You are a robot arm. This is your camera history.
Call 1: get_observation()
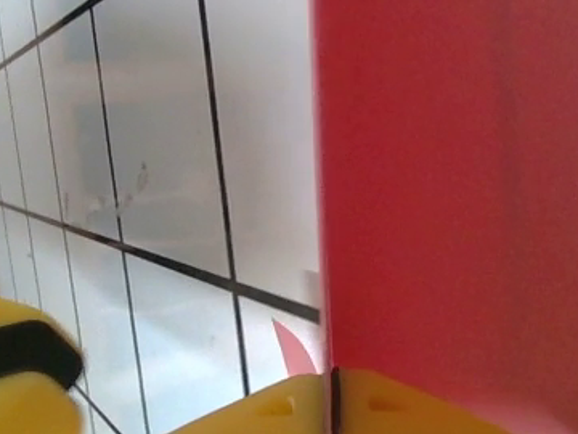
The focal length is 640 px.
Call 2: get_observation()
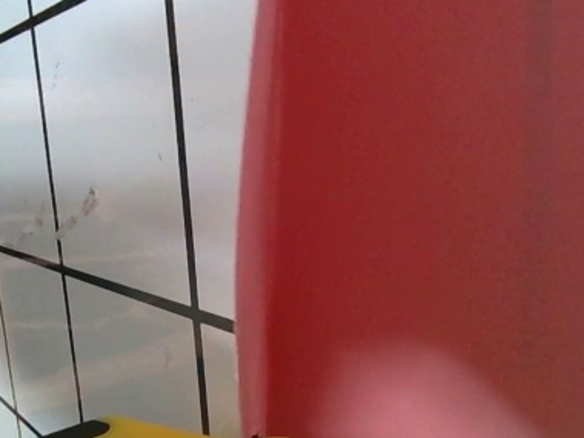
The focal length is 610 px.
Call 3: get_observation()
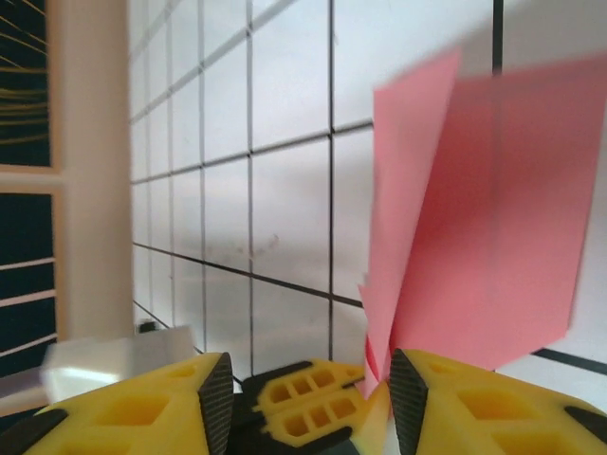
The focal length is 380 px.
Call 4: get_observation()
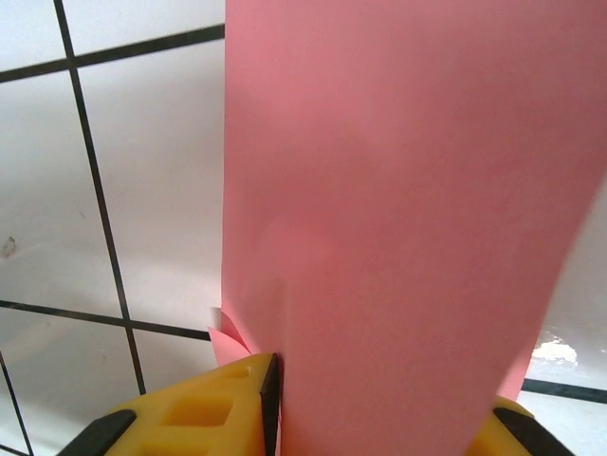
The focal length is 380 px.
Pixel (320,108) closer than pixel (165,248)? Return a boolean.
true

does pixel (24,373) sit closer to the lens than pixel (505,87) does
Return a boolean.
false

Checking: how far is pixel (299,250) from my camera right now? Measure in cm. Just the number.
11.1

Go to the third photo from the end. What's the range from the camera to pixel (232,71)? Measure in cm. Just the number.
14.8

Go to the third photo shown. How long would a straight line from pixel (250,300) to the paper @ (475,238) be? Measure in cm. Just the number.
20.4

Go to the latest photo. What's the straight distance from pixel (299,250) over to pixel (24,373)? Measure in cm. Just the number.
18.2

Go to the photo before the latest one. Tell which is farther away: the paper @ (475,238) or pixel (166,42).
pixel (166,42)

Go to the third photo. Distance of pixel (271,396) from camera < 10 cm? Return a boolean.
false

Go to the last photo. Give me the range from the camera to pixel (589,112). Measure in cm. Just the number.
7.5

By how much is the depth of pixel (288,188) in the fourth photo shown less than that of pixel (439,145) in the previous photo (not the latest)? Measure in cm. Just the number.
6.2

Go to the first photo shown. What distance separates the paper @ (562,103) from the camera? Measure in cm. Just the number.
8.7

